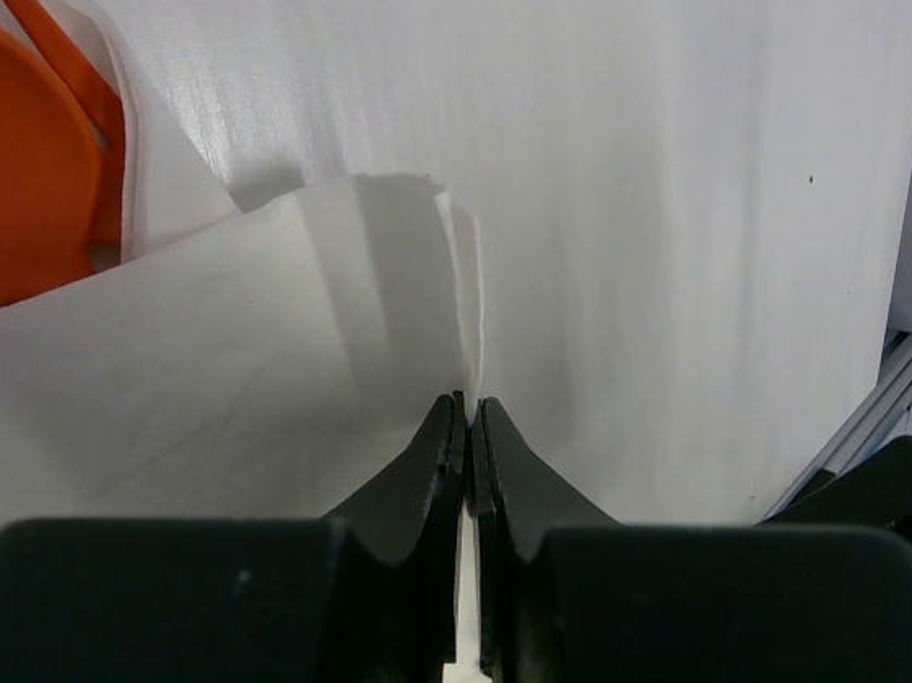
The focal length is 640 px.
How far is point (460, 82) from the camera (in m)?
0.159
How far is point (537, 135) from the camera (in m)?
0.182
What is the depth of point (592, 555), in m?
0.033
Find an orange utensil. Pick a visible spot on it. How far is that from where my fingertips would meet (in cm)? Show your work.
Where the fingertips would meet: pixel (465, 415), depth: about 14.9 cm
Orange utensil: pixel (28, 153), depth: about 9.8 cm
Forward = object depth - fingertip depth = 9.8 - 14.9 = -5.1 cm
Right of the fingertips: about -6.7 cm
Down from the fingertips: about -4.7 cm
Distance = sqrt(forward^2 + right^2 + down^2) = sqrt((-5.1)^2 + (-6.7)^2 + (-4.7)^2) = 9.6 cm
